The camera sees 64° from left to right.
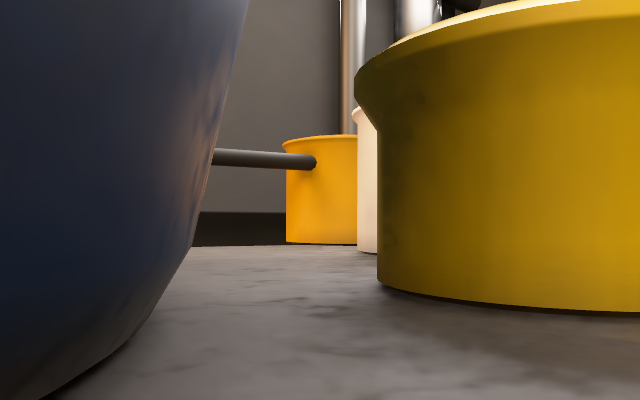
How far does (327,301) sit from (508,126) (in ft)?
0.516

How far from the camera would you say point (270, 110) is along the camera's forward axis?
2073 millimetres

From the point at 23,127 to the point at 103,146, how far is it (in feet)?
0.086

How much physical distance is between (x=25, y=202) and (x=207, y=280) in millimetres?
366

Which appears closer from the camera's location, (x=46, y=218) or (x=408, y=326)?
(x=46, y=218)

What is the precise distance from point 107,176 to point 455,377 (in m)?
0.128

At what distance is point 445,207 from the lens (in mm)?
328

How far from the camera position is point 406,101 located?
0.355 metres

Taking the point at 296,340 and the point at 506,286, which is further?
the point at 506,286

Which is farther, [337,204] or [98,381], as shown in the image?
[337,204]

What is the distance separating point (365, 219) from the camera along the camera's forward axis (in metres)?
0.807

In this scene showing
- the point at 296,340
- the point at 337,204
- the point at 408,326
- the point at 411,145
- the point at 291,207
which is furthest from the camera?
the point at 291,207

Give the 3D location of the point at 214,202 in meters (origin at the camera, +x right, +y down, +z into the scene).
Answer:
(-0.401, 0.010, 1.952)

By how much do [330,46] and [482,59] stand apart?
2002 millimetres

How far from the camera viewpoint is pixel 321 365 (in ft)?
0.618

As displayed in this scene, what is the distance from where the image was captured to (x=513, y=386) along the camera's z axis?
166 millimetres

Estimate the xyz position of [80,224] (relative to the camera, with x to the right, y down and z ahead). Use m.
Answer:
(-0.054, 0.006, 0.116)

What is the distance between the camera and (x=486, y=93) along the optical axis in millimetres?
310

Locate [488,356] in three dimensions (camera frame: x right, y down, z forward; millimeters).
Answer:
(66, 62, 202)

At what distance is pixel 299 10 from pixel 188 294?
1981 mm

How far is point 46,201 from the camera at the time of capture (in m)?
0.102

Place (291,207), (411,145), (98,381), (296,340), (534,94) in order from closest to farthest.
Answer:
(98,381) → (296,340) → (534,94) → (411,145) → (291,207)

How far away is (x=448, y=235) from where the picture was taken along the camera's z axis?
325 millimetres
